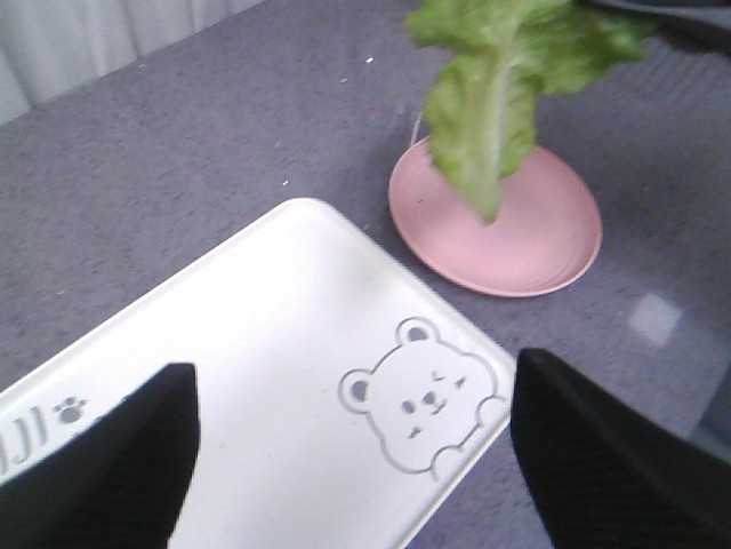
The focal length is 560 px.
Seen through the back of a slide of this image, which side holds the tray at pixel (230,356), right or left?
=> Right.
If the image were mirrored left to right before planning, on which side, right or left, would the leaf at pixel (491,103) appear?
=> Left.
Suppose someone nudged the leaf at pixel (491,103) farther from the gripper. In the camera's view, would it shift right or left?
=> Right.
